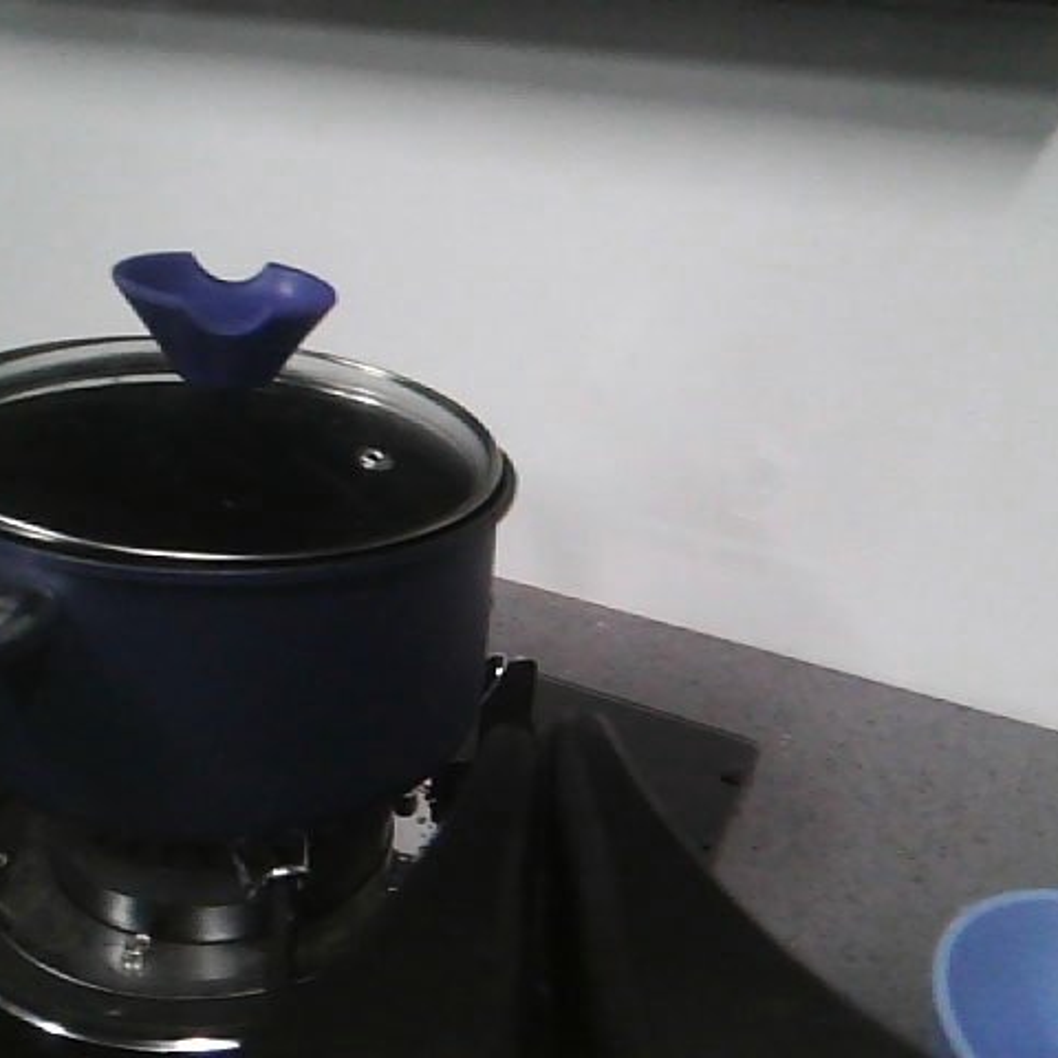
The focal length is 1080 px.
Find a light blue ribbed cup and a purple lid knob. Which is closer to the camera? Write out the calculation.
Light blue ribbed cup: pixel (1045, 970), depth ≈ 24.3 cm
Purple lid knob: pixel (228, 331), depth ≈ 29.5 cm
Comparison: 24.3 < 29.5
Closer: light blue ribbed cup
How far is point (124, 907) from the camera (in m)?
0.315
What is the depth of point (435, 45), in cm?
53.2
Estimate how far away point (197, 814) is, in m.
0.275
